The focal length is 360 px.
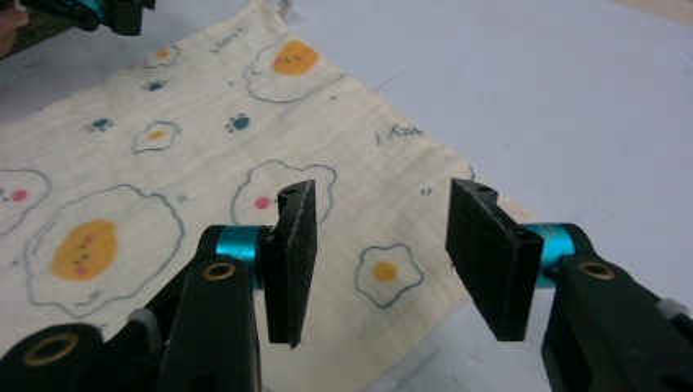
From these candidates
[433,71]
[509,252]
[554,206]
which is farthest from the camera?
[433,71]

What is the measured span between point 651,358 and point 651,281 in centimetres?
12.3

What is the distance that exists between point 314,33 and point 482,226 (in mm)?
237

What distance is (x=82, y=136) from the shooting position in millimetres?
236

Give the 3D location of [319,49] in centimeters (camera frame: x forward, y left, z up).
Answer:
(25.9, 1.9, 10.6)

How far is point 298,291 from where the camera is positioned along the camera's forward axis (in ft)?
0.26

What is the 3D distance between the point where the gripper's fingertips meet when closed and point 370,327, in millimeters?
57

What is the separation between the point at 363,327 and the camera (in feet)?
0.48

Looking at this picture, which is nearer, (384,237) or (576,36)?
(384,237)

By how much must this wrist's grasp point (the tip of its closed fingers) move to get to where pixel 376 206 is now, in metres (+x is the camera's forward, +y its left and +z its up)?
(0.064, -0.006, 0.001)

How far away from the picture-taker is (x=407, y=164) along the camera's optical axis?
19.0 cm

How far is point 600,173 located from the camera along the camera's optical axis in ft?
0.56

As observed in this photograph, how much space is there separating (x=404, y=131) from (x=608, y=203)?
10.5 cm

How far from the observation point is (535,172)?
0.580 ft

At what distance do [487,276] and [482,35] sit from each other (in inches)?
8.64

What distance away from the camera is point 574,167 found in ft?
0.58

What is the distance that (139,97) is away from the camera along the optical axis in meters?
0.25

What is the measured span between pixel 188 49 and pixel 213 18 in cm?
4.5

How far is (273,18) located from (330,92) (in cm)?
11.2

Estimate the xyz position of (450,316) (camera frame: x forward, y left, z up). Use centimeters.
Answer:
(14.3, -4.2, -4.9)

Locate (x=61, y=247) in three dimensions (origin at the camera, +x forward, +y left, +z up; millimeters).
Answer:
(186, 151, -28)

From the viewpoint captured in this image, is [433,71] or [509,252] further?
[433,71]

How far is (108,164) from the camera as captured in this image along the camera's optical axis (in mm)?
218

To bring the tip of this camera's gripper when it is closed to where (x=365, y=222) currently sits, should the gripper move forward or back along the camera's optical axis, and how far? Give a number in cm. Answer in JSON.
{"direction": "forward", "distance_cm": 6.0}

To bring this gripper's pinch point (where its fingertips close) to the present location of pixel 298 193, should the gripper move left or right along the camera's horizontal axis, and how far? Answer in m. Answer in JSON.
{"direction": "left", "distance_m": 0.022}

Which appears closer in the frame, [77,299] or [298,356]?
[298,356]

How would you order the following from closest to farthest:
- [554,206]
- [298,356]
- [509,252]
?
[509,252] < [298,356] < [554,206]
